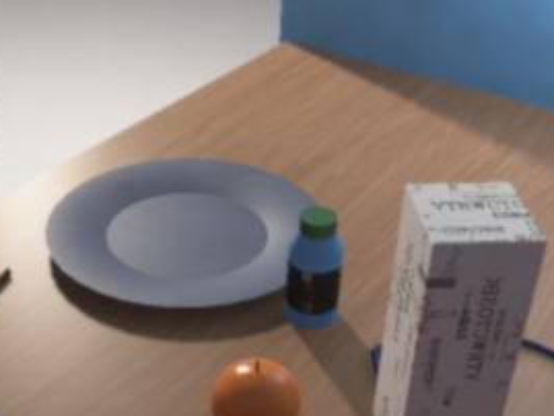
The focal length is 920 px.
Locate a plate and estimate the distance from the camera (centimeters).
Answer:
(178,231), 86.8 centimeters

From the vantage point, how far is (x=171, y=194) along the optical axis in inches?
36.52

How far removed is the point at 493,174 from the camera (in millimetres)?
1002

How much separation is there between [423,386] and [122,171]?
0.481 meters

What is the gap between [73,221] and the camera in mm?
861

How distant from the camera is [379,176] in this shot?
0.988 metres

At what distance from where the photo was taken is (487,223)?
1.718ft

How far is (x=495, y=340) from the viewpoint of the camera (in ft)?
1.785

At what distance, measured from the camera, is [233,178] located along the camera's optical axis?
947 millimetres

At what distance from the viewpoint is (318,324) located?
2.466 ft

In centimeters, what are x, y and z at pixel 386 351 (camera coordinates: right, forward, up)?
(7.3, 61.3, -9.6)

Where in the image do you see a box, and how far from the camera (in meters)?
[454,332], 0.537 meters

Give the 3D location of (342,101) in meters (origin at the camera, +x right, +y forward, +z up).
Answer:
(0.081, 1.149, 0.129)

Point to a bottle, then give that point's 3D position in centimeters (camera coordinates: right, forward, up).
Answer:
(314, 270), at (2.9, 72.4, -5.0)
